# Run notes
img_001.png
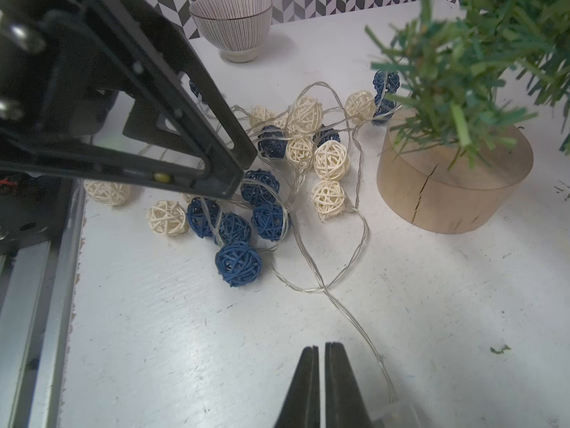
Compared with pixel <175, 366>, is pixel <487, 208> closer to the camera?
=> no
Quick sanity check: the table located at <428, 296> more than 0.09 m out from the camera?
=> yes
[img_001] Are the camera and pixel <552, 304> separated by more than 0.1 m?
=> yes
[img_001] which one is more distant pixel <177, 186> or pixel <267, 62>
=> Pixel <267, 62> sits farther back.
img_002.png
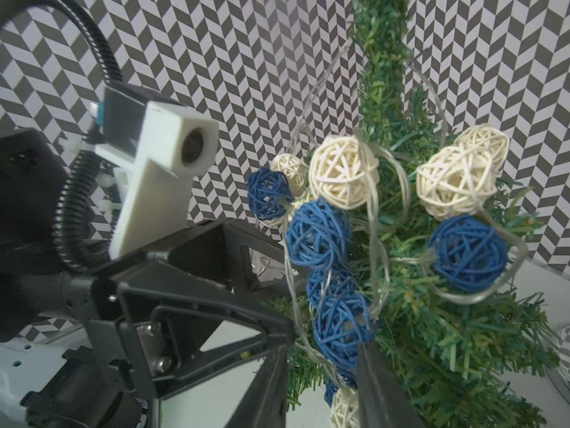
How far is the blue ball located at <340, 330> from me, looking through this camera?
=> Maybe 0.095 m.
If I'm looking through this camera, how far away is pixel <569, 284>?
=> Somewhere near 0.414 m.
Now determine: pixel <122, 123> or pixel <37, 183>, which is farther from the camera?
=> Pixel <37, 183>.
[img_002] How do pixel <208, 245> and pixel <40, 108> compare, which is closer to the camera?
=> It looks like pixel <208, 245> is nearer.
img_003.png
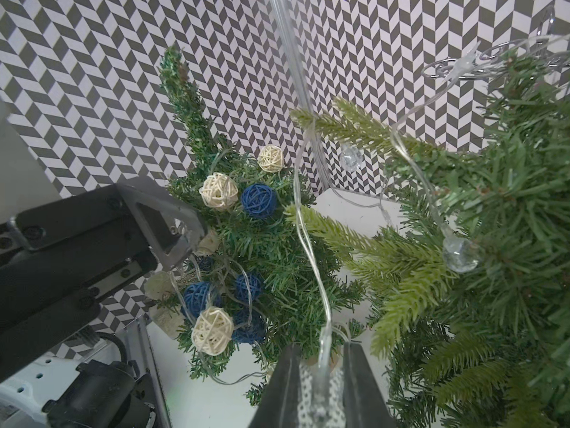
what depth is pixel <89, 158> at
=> I'd estimate 0.572 m.
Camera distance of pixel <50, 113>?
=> It's 0.521 m away.
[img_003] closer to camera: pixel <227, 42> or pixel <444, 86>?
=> The nearer one is pixel <444, 86>.
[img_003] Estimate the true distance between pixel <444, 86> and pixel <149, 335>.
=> Close to 0.811 m.
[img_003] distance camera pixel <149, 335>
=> It's about 0.554 m away.
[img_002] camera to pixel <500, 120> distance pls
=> About 0.446 m.
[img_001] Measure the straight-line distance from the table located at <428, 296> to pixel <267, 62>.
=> My estimate is 0.379 m.
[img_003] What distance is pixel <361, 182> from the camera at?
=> Looks like 0.788 m.
